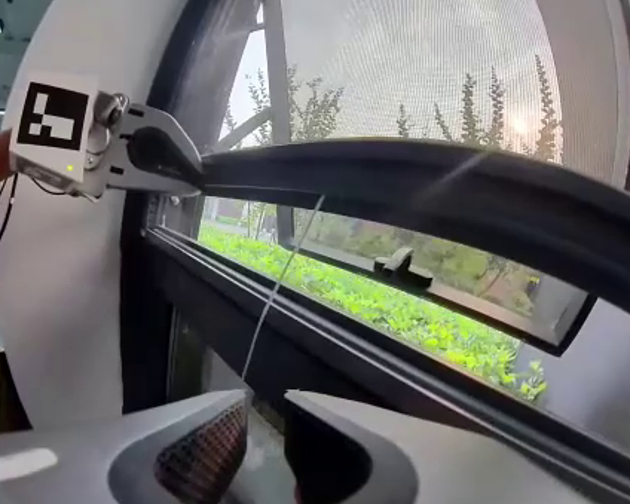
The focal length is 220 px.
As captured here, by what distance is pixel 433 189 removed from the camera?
0.108 metres

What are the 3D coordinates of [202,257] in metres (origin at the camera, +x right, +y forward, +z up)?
(-0.120, 0.224, -0.005)

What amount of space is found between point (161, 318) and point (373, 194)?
0.494 meters

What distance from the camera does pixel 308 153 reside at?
0.492ft

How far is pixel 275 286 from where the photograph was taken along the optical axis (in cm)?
17.8

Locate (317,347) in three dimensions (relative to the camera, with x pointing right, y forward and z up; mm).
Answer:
(3, 130, -57)

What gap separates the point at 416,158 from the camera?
0.111m

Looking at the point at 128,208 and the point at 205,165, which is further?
the point at 128,208

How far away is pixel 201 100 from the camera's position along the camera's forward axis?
37.1 cm

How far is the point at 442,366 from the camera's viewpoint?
0.110m

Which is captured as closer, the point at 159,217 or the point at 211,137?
the point at 159,217

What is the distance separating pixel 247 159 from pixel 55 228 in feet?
1.156

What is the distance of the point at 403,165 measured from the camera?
0.380ft

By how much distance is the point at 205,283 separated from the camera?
0.691ft

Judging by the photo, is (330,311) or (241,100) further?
(241,100)

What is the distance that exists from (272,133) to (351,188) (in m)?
0.488

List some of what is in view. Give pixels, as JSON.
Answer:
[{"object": "thin white pull cord", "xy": [280, 280]}, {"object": "dark-framed window", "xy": [385, 362]}]

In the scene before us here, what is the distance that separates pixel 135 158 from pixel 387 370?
0.274 meters
